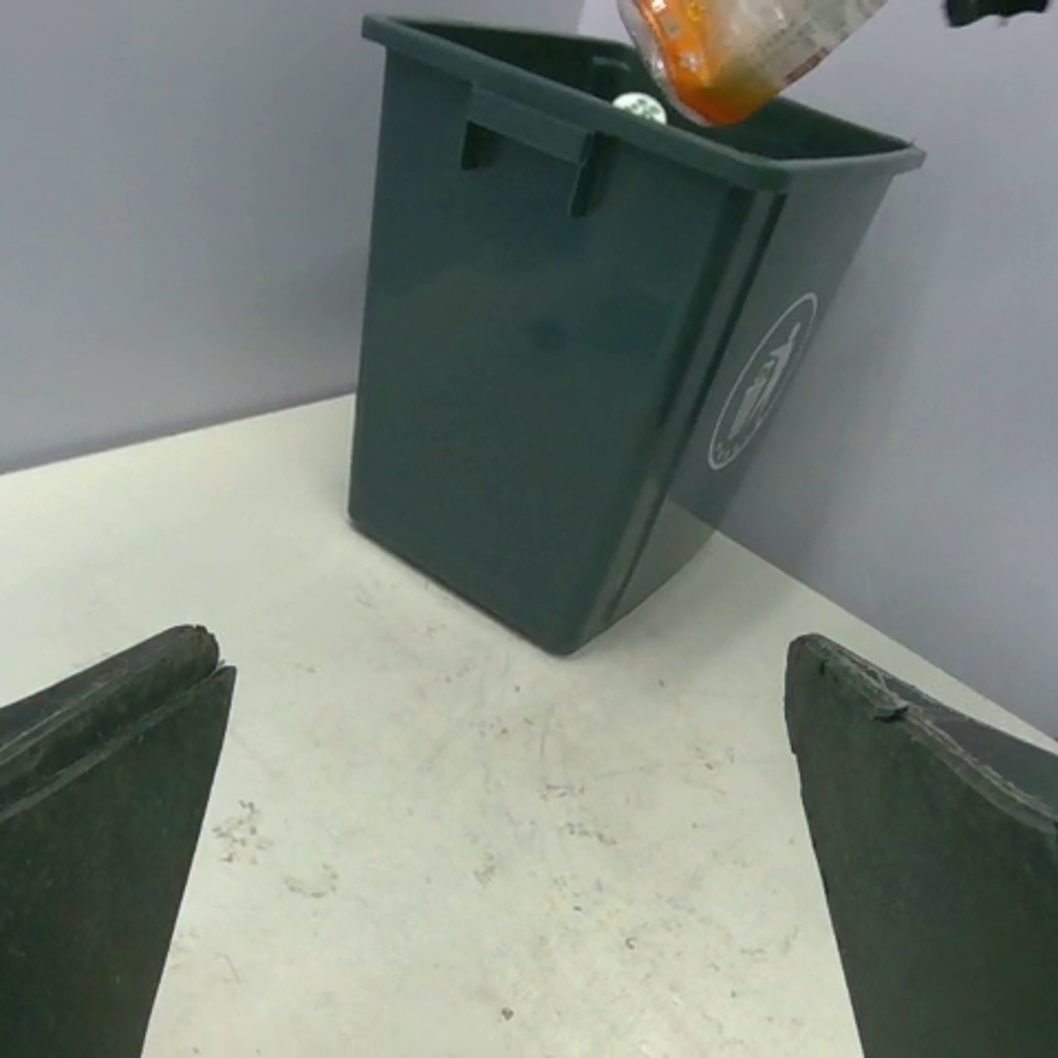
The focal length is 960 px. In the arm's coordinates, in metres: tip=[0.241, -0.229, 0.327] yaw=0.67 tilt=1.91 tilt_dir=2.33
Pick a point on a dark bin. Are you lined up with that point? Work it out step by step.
Dark bin: at (611, 252)
Spot straight below the gripper: below the picture
Error right in the picture ≈ 0.051 m
Error up in the picture ≈ 0.387 m
Picture right, in the arm's axes = (cos(yaw), sin(yaw)) = (cos(0.67), sin(0.67)) = (0.784, 0.621)
Picture up, in the arm's axes = (-sin(yaw), cos(yaw)) = (-0.621, 0.784)
Move = error right × picture right + error up × picture up = 0.051 × (0.784, 0.621) + 0.387 × (-0.621, 0.784) = (-0.200, 0.335) m
New position = tip + move = (0.241, -0.229) + (-0.200, 0.335) = (0.041, 0.106) m
Distance to move = √((-0.200)² + 0.335²) = 0.390 m
Lined up (within 0.02 m)? 0.390 ≥ 0.02, so no
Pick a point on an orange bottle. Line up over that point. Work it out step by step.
Orange bottle: at (728, 49)
Spot straight below the gripper: below the picture
Error right in the picture ≈ 0.068 m
Error up in the picture ≈ 0.343 m
Picture right, in the arm's axes = (cos(yaw), sin(yaw)) = (cos(0.67), sin(0.67)) = (0.784, 0.621)
Picture up, in the arm's axes = (-sin(yaw), cos(yaw)) = (-0.621, 0.784)
Move = error right × picture right + error up × picture up = 0.068 × (0.784, 0.621) + 0.343 × (-0.621, 0.784) = (-0.160, 0.311) m
New position = tip + move = (0.241, -0.229) + (-0.160, 0.311) = (0.081, 0.082) m
Distance to move = √((-0.160)² + 0.311²) = 0.350 m
Lined up before the move (within 0.02 m)? 0.350 ≥ 0.02, so no
